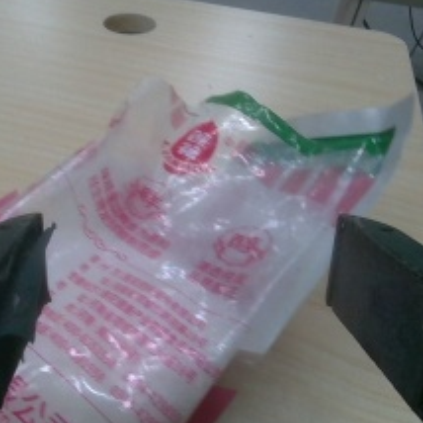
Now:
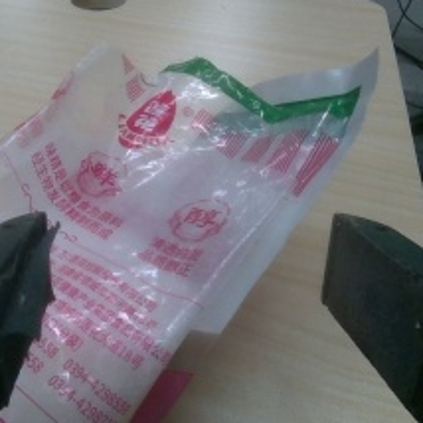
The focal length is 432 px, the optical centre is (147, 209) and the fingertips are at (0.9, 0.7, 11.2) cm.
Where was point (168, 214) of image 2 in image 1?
[212, 238]
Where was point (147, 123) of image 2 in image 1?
[190, 151]
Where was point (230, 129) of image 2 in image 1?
[268, 160]
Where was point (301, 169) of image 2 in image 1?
[339, 201]
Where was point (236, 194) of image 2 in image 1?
[276, 223]
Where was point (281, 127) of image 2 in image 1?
[317, 160]
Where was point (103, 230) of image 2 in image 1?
[152, 251]
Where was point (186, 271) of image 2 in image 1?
[233, 294]
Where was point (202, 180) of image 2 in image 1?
[243, 208]
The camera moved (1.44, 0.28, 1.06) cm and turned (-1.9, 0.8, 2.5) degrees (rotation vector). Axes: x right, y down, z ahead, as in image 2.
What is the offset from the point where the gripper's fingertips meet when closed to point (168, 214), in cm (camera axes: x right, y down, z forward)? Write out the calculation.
Same point in image 1: (212, 238)
Lens distortion: small
With the camera's turn undone = (212, 238) rotated by (1.9, -0.8, -2.5) degrees = (207, 221)
Parallax in x = 207 - 168 = 39 px
Pixels from centre = 207 - 147 = 60 px
Depth = (focal length * move right - pixels from centre * move ahead) / parallax = (432 * 1.44 - 60 * 1.06) / 39 = (622.08 - 63.6) / 39 = 558.48 / 39 = 14.3 cm
Right of the camera = (x - centre x) * depth / focal length = (168 - 147) * 14.3 / 432 = 0.7 cm
Down from the camera = (y - centre y) * depth / focal length = (214 - 209) * 14.3 / 432 = 0.2 cm
Offset = (right, down, depth) - fingertips = (0.7, 0.2, 14.3) - (0.9, 0.7, 11.2) = (-0.2, -0.5, 3.1) cm
Between the fingers? no
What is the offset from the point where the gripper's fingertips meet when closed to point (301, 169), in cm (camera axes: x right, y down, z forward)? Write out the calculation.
Same point in image 1: (339, 201)
Lens distortion: small
With the camera's turn undone = (339, 201) rotated by (1.9, -0.8, -2.5) degrees = (331, 179)
Parallax in x = 331 - 301 = 30 px
Pixels from centre = 331 - 147 = 184 px
Depth = (focal length * move right - pixels from centre * move ahead) / parallax = (432 * 1.44 - 184 * 1.06) / 30 = (622.08 - 195.04) / 30 = 427.04 / 30 = 14.2 cm
Right of the camera = (x - centre x) * depth / focal length = (301 - 147) * 14.2 / 432 = 5.1 cm
Down from the camera = (y - centre y) * depth / focal length = (169 - 209) * 14.2 / 432 = -1.3 cm
Offset = (right, down, depth) - fingertips = (5.1, -1.3, 14.2) - (0.9, 0.7, 11.2) = (4.2, -2.0, 3.0) cm
Between the fingers? no
